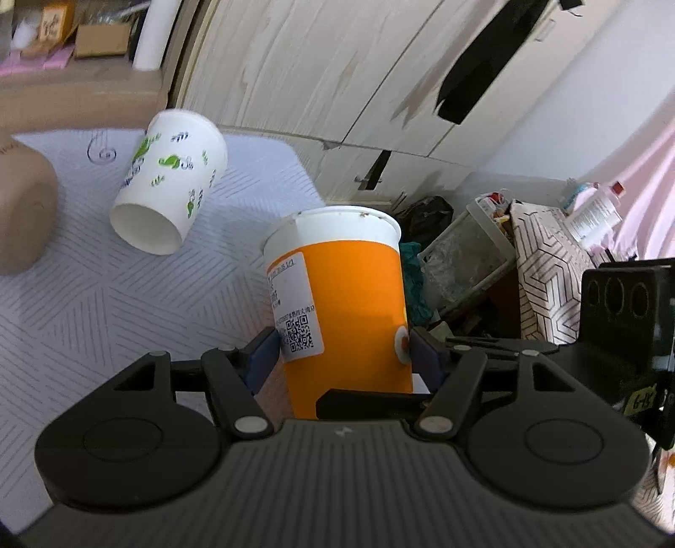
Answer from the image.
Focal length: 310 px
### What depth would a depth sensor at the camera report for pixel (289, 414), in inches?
The depth is 7 inches.

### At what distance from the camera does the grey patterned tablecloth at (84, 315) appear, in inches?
It's roughly 5 inches from the lens.

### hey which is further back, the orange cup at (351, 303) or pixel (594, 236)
The farther one is pixel (594, 236).

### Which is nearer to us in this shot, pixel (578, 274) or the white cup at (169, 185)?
The white cup at (169, 185) is nearer the lens.

